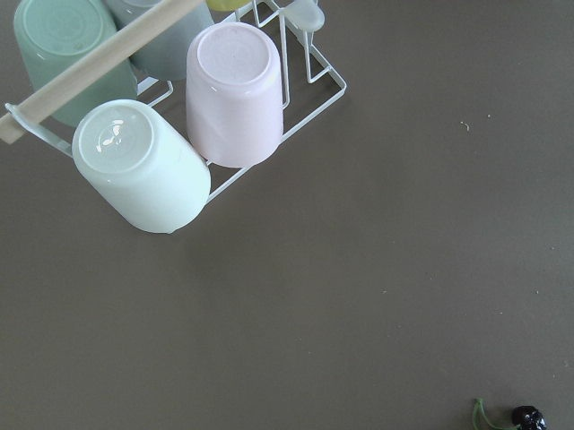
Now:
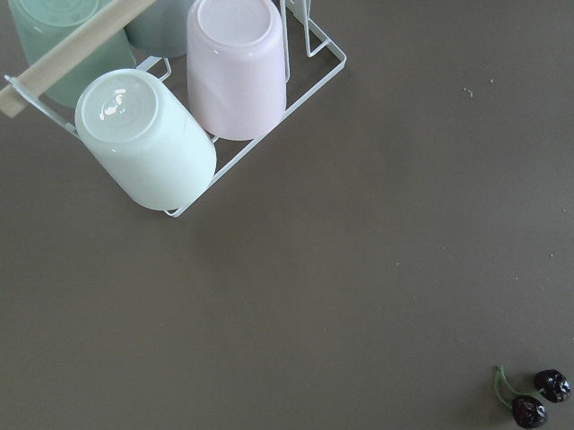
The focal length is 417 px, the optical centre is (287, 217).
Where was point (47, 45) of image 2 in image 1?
[50, 71]
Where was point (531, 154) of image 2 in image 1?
[523, 191]
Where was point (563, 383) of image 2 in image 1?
[539, 421]
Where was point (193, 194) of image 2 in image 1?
[185, 219]
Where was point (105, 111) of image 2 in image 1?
[101, 142]
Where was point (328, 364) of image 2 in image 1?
[311, 387]
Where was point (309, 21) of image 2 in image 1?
[312, 48]
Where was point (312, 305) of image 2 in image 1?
[298, 328]
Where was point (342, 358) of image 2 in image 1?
[324, 382]
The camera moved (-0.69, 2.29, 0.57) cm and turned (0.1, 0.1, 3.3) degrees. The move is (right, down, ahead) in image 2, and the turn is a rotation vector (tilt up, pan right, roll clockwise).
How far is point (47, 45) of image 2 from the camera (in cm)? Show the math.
In image 1: (50, 71)
Lens distortion: small
With the camera's turn undone = (50, 71) rotated by (-0.1, -0.1, -3.3) degrees = (41, 86)
Disparity in y = 86 - 45 = 41 px
Pixels from centre = 86 - 217 = -131 px
Depth = (focal length · move down - pixels from centre · move ahead) / disparity = (417 · 2.29 - (-131) · 0.57) / 41 = (954.93 - (-74.67)) / 41 = 1029.6 / 41 = 25.1 cm
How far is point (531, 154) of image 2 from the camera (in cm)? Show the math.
In image 1: (523, 191)
Lens distortion: small
With the camera's turn undone = (523, 191) rotated by (-0.1, -0.1, -3.3) degrees = (520, 178)
Disparity in y = 178 - 154 = 24 px
Pixels from centre = 178 - 217 = -39 px
Depth = (focal length · move down - pixels from centre · move ahead) / disparity = (417 · 2.29 - (-39) · 0.57) / 24 = (954.93 - (-22.23)) / 24 = 977.16 / 24 = 40.7 cm
